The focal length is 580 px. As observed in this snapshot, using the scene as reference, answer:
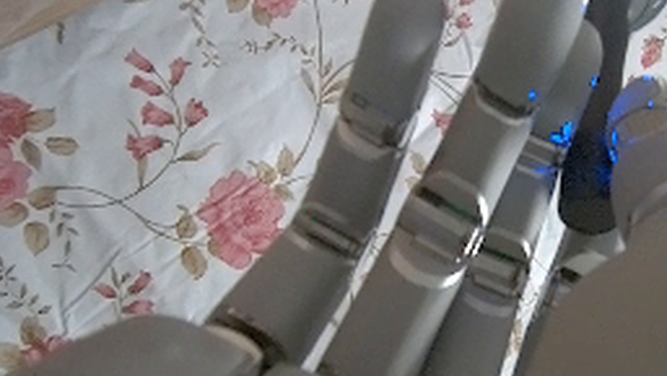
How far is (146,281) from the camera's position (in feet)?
1.989

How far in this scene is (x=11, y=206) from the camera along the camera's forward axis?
592 mm

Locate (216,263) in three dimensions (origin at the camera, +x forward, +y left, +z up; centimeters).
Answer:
(62.2, 10.8, -7.2)

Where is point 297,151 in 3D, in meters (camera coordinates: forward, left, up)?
(0.650, 0.031, 0.033)

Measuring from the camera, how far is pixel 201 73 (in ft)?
2.067

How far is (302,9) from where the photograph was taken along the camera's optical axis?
653 mm

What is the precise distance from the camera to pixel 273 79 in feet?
2.117

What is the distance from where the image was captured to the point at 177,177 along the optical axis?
24.38 inches

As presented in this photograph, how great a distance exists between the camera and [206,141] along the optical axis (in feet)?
2.060

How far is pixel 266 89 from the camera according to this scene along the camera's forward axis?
2.111ft

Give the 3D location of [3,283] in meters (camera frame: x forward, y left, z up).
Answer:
(0.588, 0.271, -0.082)

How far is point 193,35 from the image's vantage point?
24.76 inches
